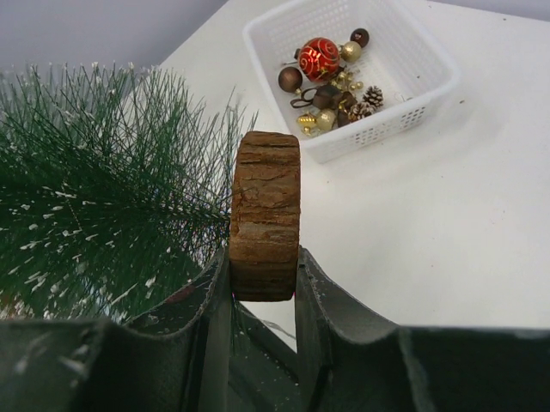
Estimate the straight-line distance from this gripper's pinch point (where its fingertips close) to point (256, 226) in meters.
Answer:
0.029

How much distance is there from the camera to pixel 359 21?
0.663 metres

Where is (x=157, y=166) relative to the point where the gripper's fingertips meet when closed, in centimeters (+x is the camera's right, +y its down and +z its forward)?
(-5.2, -4.0, 1.0)

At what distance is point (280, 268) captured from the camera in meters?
0.124

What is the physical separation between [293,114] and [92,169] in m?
0.514

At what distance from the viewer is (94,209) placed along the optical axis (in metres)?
0.157

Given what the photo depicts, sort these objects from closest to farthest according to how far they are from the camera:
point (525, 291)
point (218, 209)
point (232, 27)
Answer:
point (218, 209)
point (525, 291)
point (232, 27)

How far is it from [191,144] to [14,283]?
0.338ft

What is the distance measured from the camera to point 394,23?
568 mm

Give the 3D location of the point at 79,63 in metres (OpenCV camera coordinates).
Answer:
(-0.458, -0.340, 0.781)

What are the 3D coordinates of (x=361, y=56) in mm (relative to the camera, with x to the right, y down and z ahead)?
(169, -298, 654)

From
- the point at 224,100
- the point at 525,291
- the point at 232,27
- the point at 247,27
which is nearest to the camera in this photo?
the point at 525,291

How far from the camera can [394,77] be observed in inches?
23.85

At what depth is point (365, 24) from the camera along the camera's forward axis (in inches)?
25.89

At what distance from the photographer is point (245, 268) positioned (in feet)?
0.406

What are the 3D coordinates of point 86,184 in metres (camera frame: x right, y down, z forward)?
(-0.087, -0.011, 0.154)

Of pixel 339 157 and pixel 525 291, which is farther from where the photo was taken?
pixel 339 157

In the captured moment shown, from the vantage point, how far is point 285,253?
0.404ft

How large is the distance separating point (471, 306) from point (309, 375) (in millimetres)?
417

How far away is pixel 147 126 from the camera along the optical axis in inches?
6.27

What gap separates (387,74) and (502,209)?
0.313 m

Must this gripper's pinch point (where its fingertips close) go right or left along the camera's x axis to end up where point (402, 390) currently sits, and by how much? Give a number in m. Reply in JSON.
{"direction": "right", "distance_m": 0.018}

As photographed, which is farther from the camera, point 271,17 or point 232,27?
point 232,27

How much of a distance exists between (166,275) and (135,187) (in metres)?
0.045

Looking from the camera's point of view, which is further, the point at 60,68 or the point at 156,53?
the point at 156,53

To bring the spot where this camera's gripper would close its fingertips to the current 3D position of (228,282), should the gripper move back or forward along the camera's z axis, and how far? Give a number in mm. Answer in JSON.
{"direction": "back", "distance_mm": 49}

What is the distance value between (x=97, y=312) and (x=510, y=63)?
0.696 m
